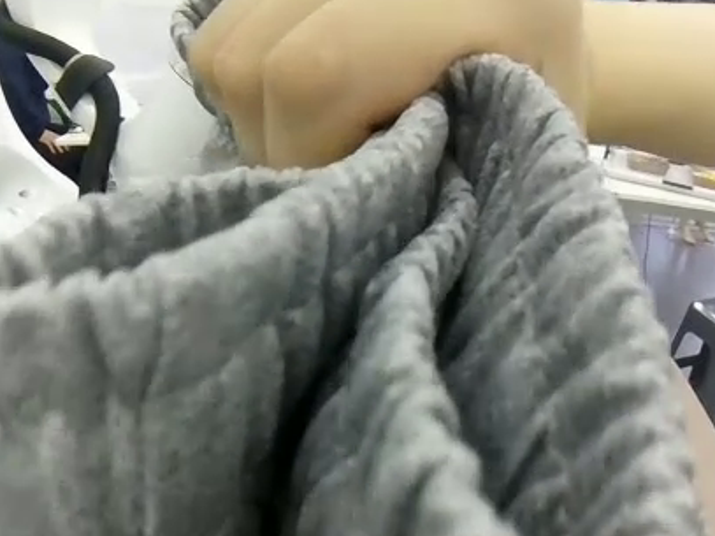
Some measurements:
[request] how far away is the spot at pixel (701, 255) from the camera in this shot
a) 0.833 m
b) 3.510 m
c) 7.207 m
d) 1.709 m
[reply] b)
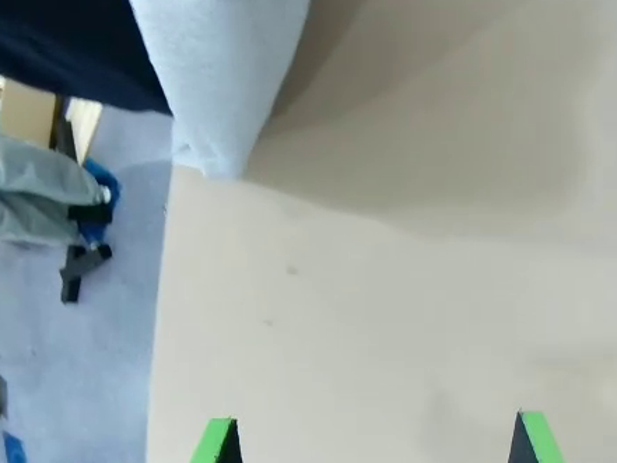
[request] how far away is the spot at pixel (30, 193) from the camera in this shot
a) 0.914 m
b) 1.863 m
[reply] b)
